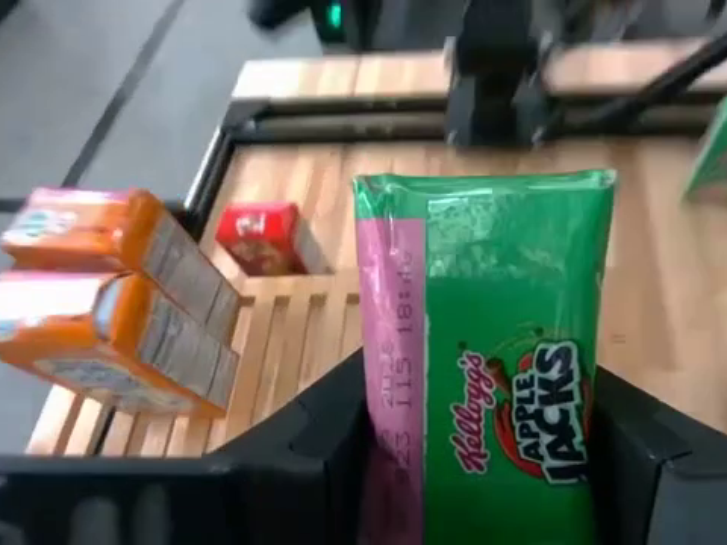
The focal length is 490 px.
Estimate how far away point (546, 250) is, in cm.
6.5
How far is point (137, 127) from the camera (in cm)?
208.6
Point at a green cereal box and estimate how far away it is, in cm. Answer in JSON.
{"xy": [488, 348], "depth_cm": 6.6}
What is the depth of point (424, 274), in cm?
6.6
